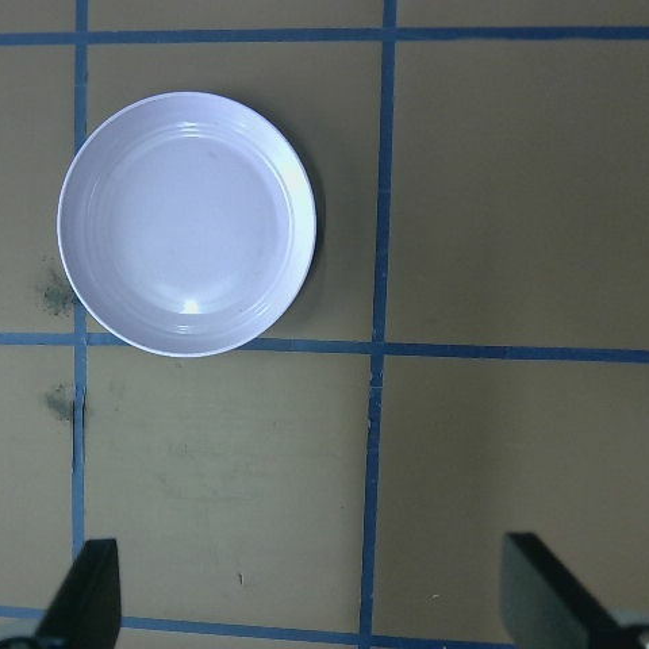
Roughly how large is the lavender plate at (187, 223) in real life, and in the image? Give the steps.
True span ≈ 20.1 cm
Edge pixels: (187, 92), (187, 357)
Span in pixels = 357 − 92 = 265 px
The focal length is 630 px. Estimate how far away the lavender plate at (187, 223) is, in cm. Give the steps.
Depth = focal length × true span ÷ span in pixels = 630 × 20.1 ÷ 265 = 47.8 cm
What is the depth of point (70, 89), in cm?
50.4
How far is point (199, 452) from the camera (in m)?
0.51
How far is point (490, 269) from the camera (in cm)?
48.0
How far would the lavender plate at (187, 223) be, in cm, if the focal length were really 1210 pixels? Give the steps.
Depth = focal length × true span ÷ span in pixels = 1210 × 20.1 ÷ 265 = 91.8 cm
